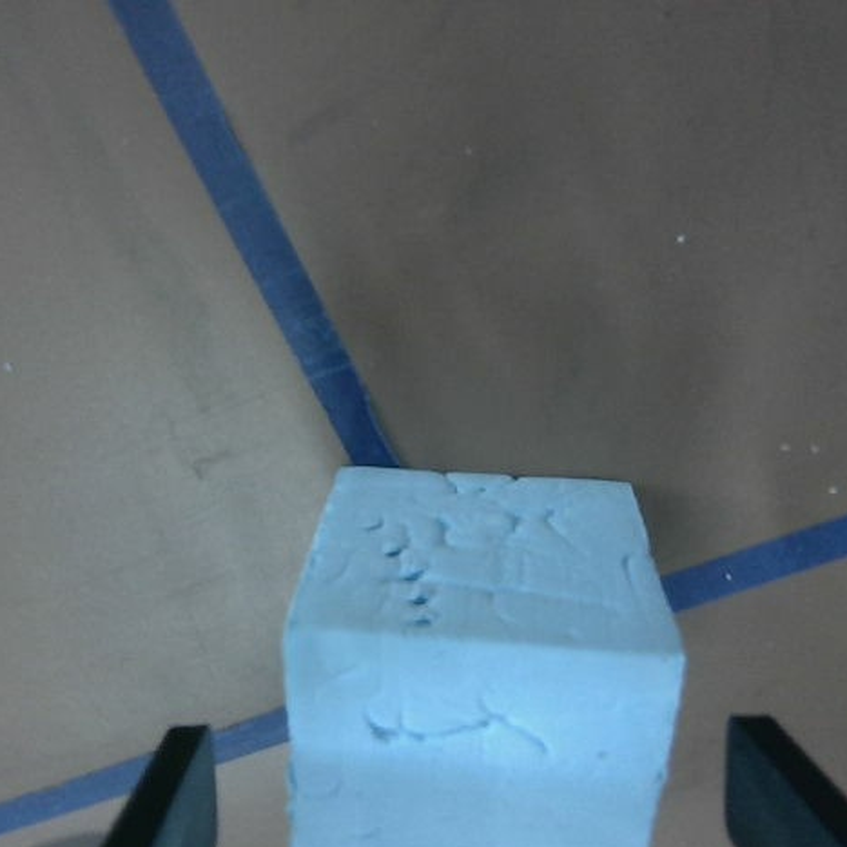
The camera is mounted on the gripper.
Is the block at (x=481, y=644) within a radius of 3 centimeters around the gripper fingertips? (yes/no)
No.
